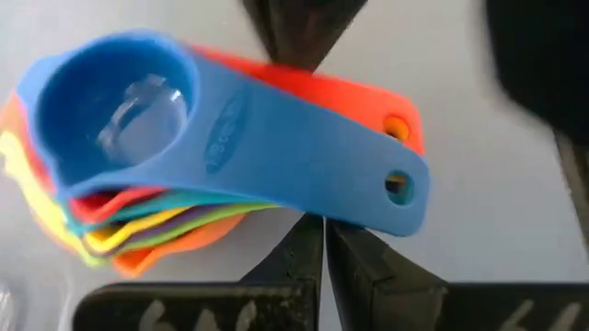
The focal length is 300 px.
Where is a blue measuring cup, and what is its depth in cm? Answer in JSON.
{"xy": [250, 142], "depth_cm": 7.2}
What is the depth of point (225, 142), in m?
0.070
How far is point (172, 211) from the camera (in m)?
0.080
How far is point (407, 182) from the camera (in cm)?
9.0
